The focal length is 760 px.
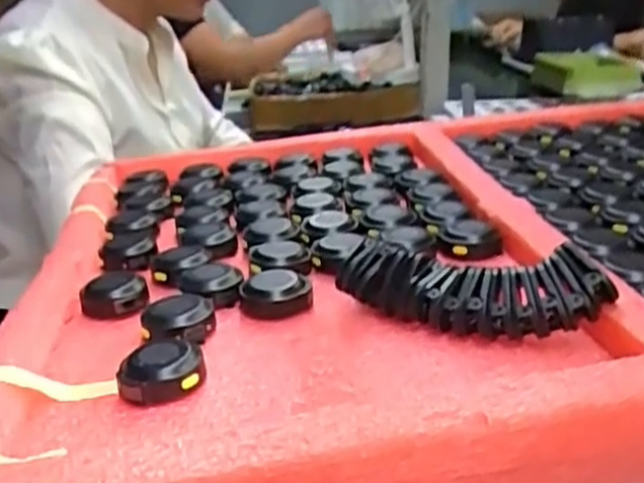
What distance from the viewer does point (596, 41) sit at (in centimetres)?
169.0

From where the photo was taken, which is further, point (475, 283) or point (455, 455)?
point (475, 283)

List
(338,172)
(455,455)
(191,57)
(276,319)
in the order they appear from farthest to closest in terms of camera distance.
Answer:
(191,57) → (338,172) → (276,319) → (455,455)

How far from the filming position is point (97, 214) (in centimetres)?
43.6

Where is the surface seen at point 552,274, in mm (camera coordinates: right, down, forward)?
(84, 12, 276)

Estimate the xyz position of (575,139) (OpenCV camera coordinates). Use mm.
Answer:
(163, -66, 489)

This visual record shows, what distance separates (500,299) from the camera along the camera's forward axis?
278 mm

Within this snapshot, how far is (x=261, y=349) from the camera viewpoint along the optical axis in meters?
0.291

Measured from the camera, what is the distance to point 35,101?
0.753 meters

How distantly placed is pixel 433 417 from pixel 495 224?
168 mm

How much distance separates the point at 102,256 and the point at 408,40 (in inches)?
40.07

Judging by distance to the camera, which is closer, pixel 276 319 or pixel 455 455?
pixel 455 455

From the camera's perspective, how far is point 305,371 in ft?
0.902

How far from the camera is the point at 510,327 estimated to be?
0.279 meters

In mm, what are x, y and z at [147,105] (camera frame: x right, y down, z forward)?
(-213, -167, 928)

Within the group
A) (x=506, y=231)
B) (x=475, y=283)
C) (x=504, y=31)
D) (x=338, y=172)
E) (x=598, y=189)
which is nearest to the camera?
(x=475, y=283)

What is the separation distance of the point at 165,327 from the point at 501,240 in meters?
0.159

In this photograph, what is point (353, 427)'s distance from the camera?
21.1 centimetres

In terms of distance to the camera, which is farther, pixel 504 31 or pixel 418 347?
pixel 504 31

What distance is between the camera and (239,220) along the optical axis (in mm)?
410

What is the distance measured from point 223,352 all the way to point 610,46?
64.81 inches

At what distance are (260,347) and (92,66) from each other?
2.036 ft

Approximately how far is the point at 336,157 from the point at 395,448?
30.4cm
